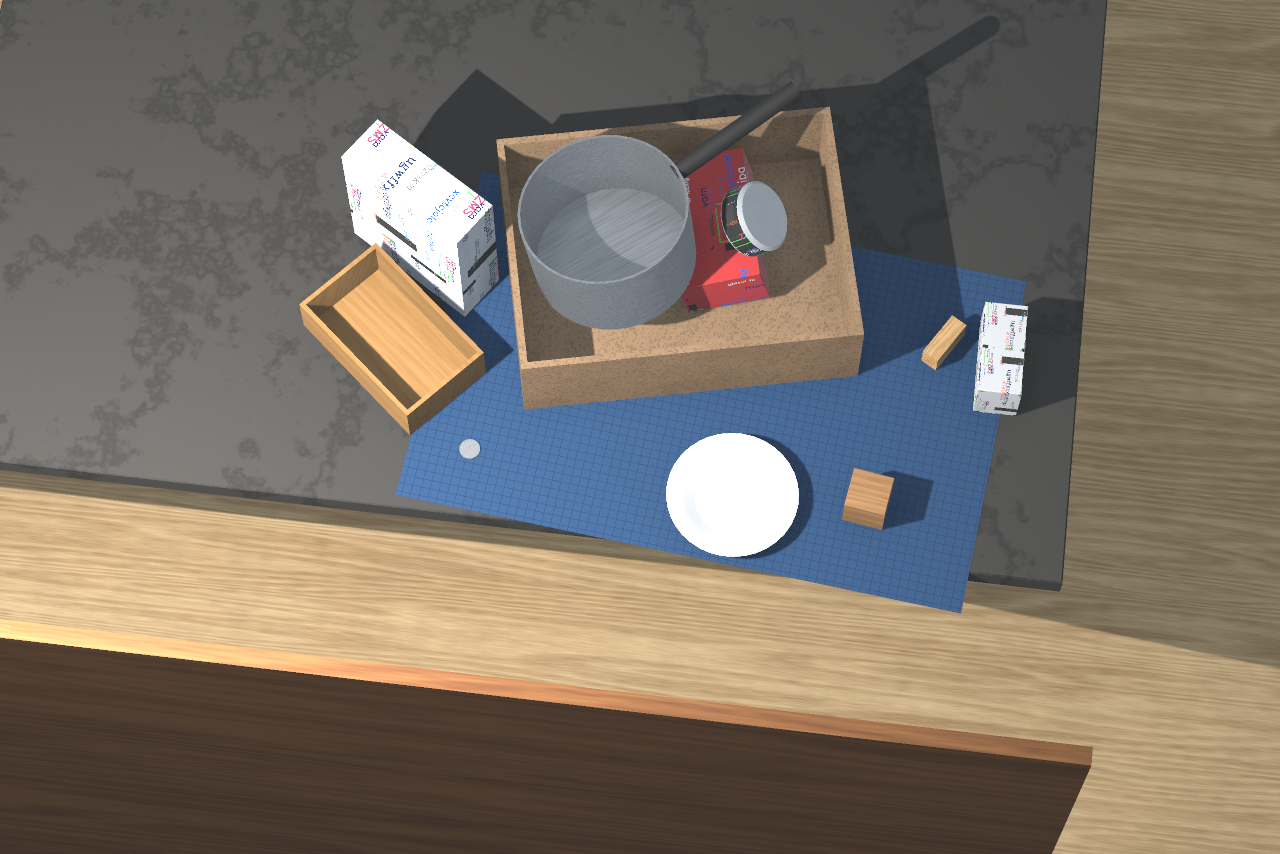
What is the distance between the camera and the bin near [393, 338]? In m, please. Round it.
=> About 4.0 metres
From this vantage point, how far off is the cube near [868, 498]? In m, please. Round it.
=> About 3.8 metres
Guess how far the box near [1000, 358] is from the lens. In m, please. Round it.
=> About 3.9 metres
